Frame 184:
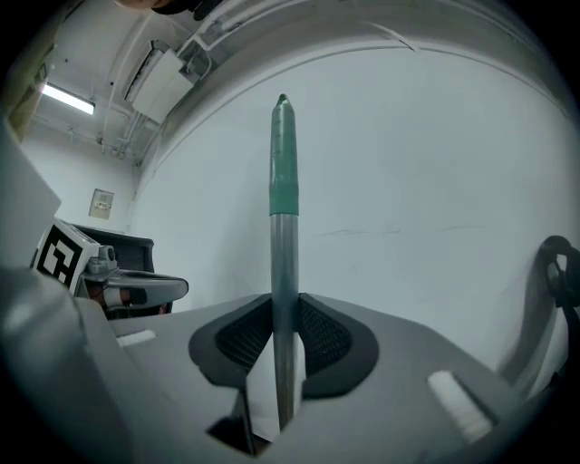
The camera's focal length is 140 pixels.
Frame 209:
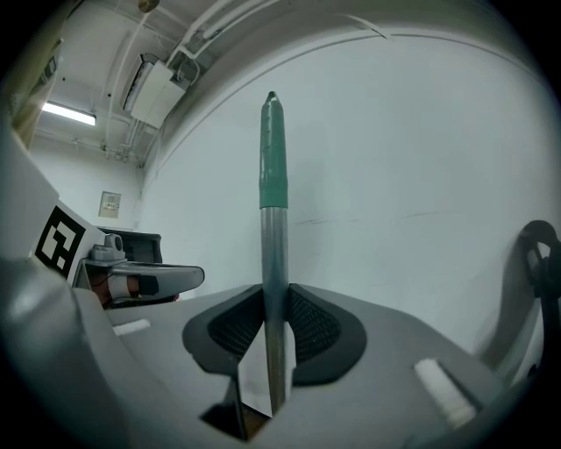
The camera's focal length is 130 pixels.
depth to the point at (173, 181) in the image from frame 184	80.5 cm.
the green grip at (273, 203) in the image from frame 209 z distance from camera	9.6 cm.
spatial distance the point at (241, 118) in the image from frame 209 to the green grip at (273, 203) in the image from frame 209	73.8 cm.
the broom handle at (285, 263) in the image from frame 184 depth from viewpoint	9.3 cm.
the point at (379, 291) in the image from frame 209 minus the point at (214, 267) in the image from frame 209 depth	-29.8 cm.
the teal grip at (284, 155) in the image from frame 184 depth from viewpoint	9.6 cm.
